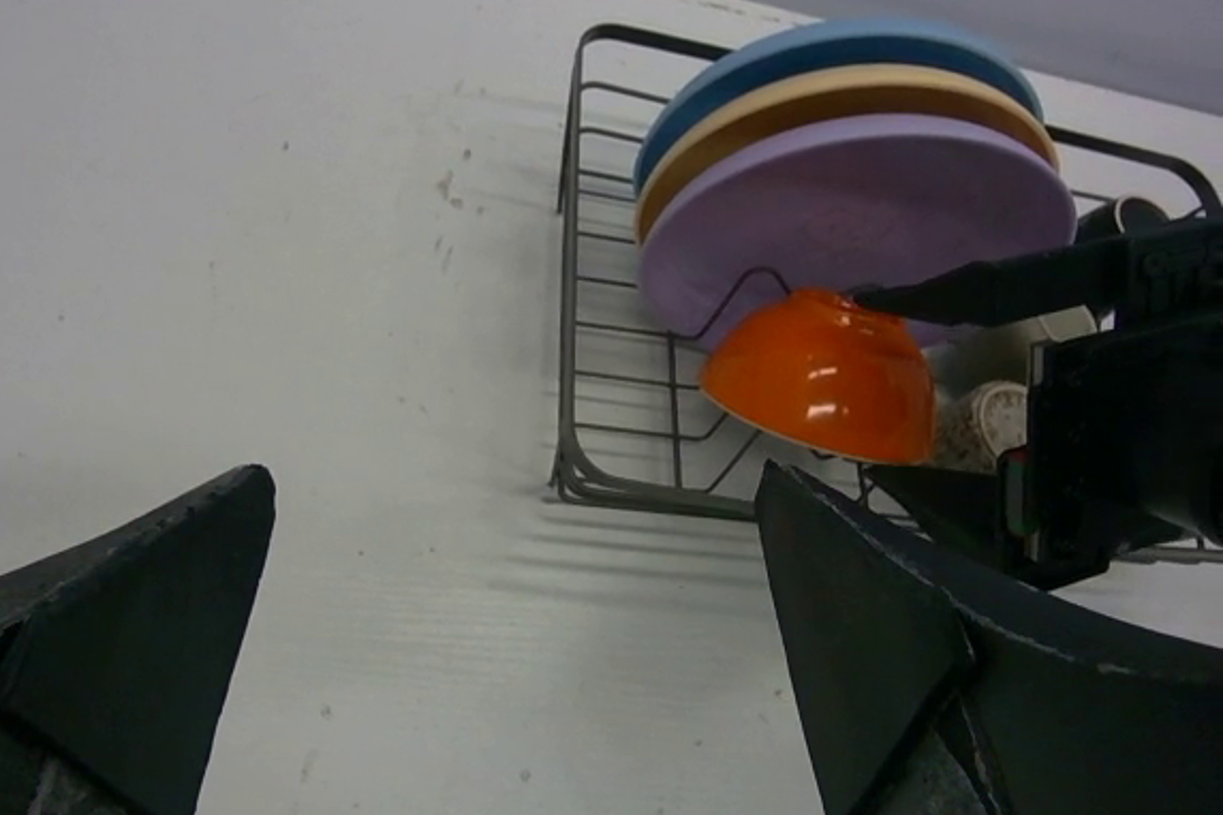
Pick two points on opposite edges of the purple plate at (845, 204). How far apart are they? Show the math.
Real size ≈ 17.2 cm
Opposite edges: (641, 255), (1045, 160)
Size in the image = √((1045 − 641)² + (255 − 160)²) = 415 px
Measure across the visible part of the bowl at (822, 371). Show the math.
Real size ≈ 10.3 cm
Opposite edges: (728, 336), (935, 411)
Size in the image = √((935 − 728)² + (411 − 336)²) = 220 px
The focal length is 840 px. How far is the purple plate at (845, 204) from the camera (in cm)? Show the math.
Depth = focal length × real size ÷ size in the image = 840 × 17.2 ÷ 415 = 34.8 cm
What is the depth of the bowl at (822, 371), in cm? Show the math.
Depth = focal length × real size ÷ size in the image = 840 × 10.3 ÷ 220 = 39.3 cm
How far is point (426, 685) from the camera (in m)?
0.378
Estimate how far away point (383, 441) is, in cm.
42.1
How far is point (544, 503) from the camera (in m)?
0.428
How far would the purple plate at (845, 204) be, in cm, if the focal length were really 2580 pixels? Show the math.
Depth = focal length × real size ÷ size in the image = 2580 × 17.2 ÷ 415 = 106.9 cm
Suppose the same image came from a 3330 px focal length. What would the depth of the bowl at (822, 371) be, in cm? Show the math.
Depth = focal length × real size ÷ size in the image = 3330 × 10.3 ÷ 220 = 155.9 cm
